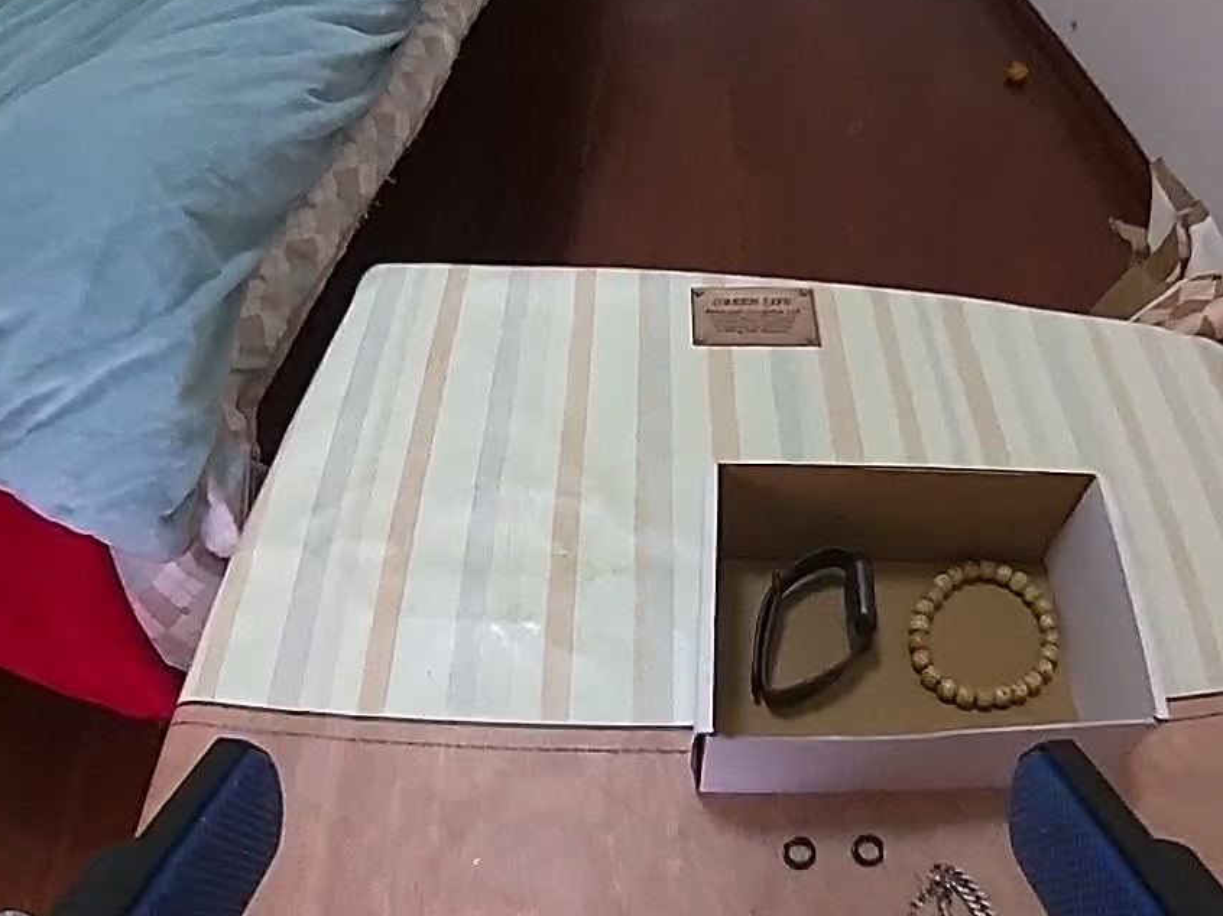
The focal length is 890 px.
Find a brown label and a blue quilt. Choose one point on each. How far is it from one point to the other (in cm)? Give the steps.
Brown label: pixel (724, 317), depth ≈ 52.0 cm
Blue quilt: pixel (155, 5), depth ≈ 60.6 cm
Difference in the image plane ≈ 57.0 cm
Depth difference = 60.6 − 52.0 = 8.6 cm
Straight-line distance = √(difference in the image plane² + depth difference²) = √(57.0² + 8.6²) = 57.6 cm
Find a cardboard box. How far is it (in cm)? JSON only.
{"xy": [837, 754], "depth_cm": 30.5}
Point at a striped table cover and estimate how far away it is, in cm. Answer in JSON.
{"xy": [476, 532], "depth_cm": 43.2}
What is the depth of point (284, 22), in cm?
57.4
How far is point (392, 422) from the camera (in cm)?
47.8
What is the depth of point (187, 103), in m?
0.47
